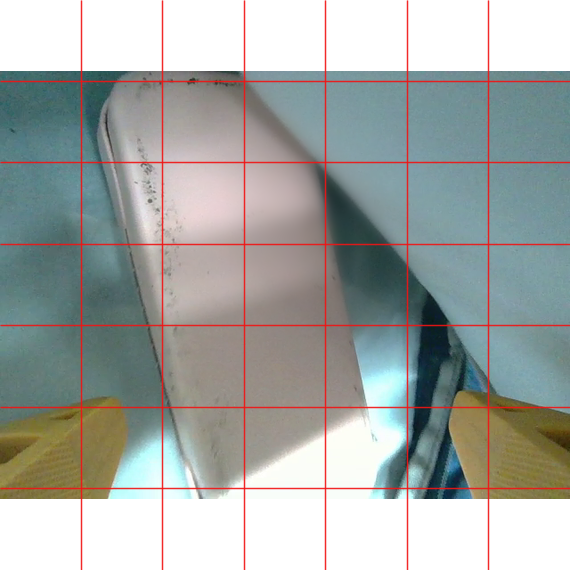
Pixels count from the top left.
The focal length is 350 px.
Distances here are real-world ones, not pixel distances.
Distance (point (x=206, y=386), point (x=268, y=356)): 2.1 cm
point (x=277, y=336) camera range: 11.1 cm
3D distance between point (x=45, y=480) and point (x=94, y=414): 1.8 cm
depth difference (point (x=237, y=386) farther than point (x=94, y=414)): 2.0 cm
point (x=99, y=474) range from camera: 8.4 cm
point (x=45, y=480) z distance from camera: 6.6 cm
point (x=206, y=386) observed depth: 9.8 cm
